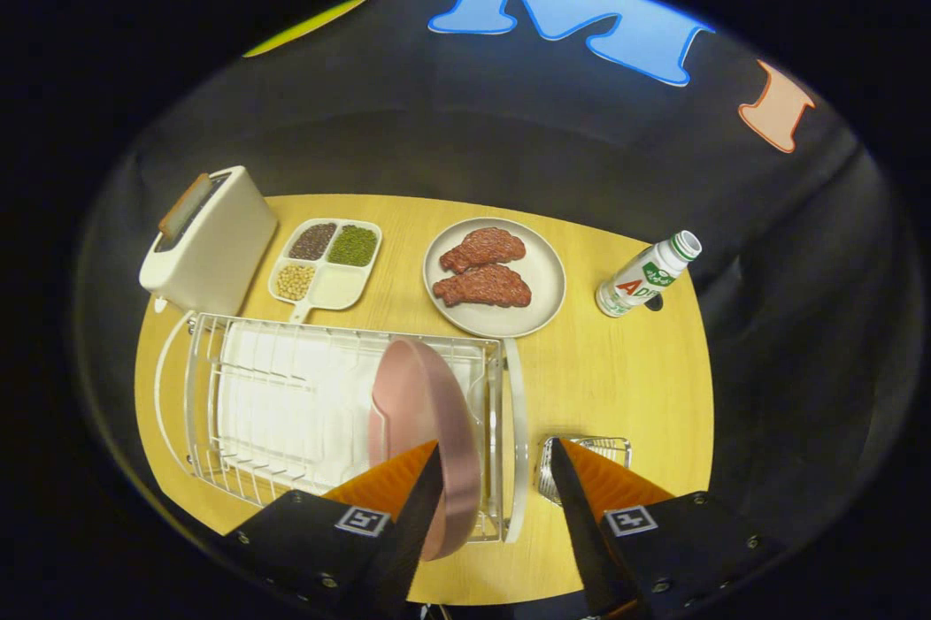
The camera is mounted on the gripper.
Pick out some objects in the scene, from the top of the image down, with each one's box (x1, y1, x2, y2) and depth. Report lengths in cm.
1. white round plate: [423, 218, 566, 338]; 42.7 cm
2. white divided tray: [268, 218, 382, 324]; 33.9 cm
3. brown meat steak: [440, 227, 526, 274]; 41.0 cm
4. white bottle: [596, 231, 702, 318]; 30.3 cm
5. brown meat steak: [433, 264, 532, 307]; 38.4 cm
6. metal dish rack: [537, 436, 632, 507]; 27.5 cm

